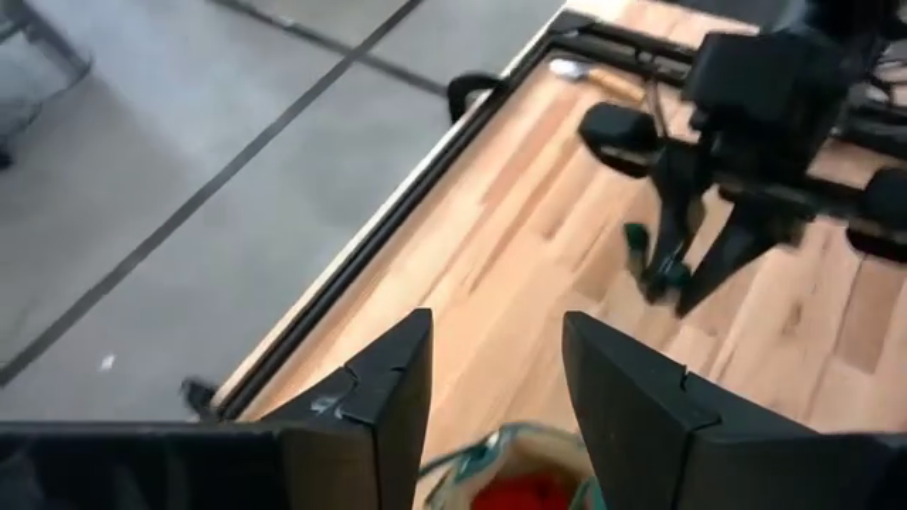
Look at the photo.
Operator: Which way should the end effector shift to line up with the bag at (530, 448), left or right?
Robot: right
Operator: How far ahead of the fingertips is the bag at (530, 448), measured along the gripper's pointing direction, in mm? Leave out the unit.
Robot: 217
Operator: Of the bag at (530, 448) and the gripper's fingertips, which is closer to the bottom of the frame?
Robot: the bag at (530, 448)
